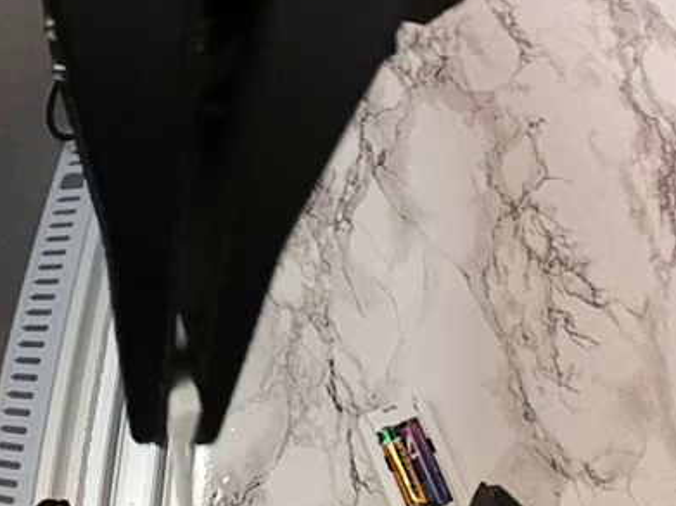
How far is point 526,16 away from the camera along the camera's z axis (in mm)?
468

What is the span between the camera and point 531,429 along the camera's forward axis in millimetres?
294

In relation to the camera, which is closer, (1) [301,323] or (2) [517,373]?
(2) [517,373]

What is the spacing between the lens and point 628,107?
409 millimetres

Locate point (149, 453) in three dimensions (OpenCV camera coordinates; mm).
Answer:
(-98, 107, 293)

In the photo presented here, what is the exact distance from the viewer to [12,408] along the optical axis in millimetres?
305

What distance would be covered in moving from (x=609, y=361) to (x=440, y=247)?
121mm

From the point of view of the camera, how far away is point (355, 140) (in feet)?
1.31

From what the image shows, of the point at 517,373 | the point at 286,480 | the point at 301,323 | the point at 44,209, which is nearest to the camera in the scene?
the point at 286,480

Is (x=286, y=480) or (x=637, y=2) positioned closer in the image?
(x=286, y=480)

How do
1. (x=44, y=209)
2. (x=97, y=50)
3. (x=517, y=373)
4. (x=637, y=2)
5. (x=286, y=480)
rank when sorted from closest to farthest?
(x=97, y=50) < (x=286, y=480) < (x=517, y=373) < (x=44, y=209) < (x=637, y=2)

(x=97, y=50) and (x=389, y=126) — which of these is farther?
(x=389, y=126)

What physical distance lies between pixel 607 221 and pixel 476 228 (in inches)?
3.53

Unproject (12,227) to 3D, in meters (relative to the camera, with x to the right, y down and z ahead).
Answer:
(-0.226, -0.017, 0.373)

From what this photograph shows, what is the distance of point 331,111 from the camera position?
0.07m

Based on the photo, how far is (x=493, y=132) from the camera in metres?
0.40

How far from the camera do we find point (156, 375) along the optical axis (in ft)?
0.25

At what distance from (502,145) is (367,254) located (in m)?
0.13

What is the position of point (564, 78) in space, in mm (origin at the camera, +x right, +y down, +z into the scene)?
(177, -131, 426)

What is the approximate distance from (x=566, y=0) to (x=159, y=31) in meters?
0.52

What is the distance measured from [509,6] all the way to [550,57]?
2.84 inches

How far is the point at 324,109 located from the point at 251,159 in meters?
0.01

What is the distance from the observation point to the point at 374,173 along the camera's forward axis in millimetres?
384
